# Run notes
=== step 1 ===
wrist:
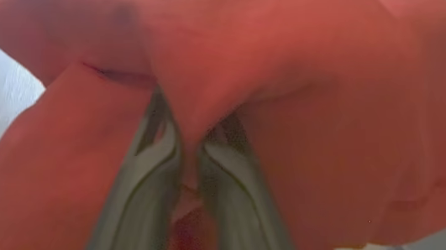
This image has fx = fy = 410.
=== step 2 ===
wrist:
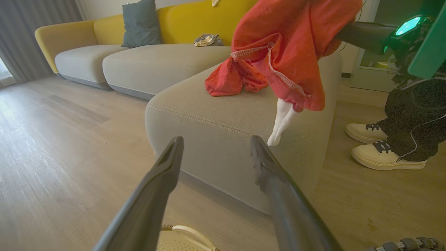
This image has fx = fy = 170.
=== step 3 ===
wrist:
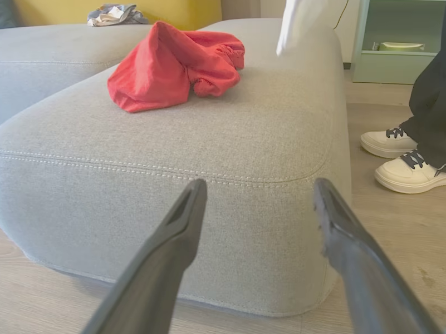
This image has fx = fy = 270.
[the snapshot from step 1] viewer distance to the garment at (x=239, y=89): 8 cm.
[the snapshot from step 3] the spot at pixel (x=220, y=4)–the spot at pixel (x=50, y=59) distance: 86 cm.
